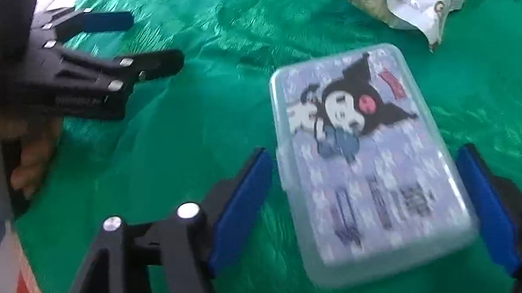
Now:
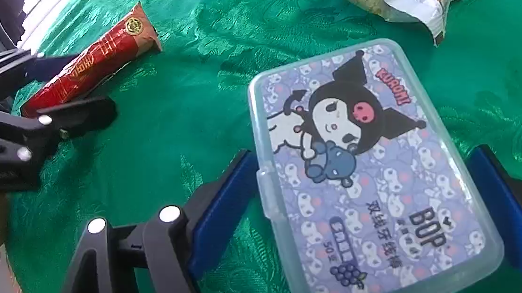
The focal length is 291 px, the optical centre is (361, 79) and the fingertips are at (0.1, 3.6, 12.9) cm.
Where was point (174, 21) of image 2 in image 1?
[195, 17]
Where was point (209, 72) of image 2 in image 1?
[229, 65]
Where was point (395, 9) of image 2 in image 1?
[398, 17]
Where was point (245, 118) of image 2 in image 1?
[263, 105]
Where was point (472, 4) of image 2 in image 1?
[469, 14]
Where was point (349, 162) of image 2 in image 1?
[353, 144]
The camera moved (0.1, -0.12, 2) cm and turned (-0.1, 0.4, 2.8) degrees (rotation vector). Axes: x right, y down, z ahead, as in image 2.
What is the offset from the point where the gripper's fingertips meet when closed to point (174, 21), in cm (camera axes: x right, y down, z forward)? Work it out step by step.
In image 1: (195, 17)
Lens distortion: too large to triangulate
Estimated depth ≈ 17.4 cm
Right of the camera ≈ -13.4 cm
Down from the camera ≈ -4.1 cm
From the fingertips = (right, down, depth) - fingertips = (-13.4, -4.1, 17.4) - (0.1, 3.6, 12.9) = (-13.5, -7.7, 4.5) cm
If I closed now, would that point be between the fingertips? no
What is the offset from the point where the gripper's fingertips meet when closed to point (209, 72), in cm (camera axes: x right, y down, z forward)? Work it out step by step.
In image 1: (229, 65)
Lens distortion: too large to triangulate
Estimated depth ≈ 14.2 cm
Right of the camera ≈ -8.3 cm
Down from the camera ≈ -0.4 cm
From the fingertips = (right, down, depth) - fingertips = (-8.3, -0.4, 14.2) - (0.1, 3.6, 12.9) = (-8.4, -4.0, 1.3) cm
If I closed now, would that point be between the fingertips? no
